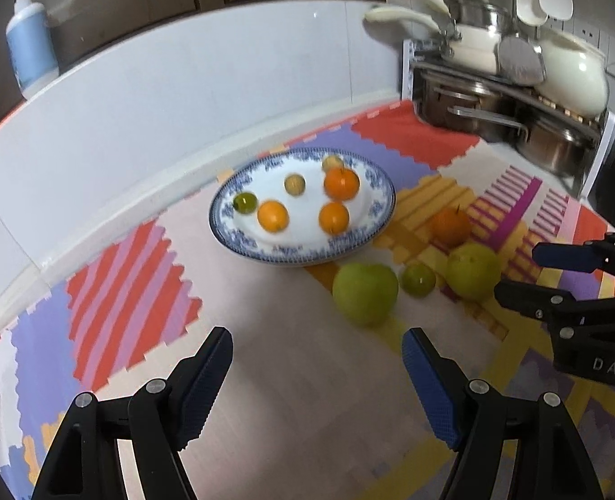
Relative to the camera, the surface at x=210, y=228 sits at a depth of 0.317 metres.
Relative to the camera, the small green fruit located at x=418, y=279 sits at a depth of 0.211 metres.
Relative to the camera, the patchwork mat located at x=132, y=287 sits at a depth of 0.269 metres.
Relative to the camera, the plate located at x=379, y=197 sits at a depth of 0.305 metres.
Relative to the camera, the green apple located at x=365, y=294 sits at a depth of 0.188 metres.
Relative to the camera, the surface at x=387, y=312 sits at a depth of 0.197 metres.
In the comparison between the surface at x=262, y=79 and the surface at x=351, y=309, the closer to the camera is the surface at x=351, y=309.
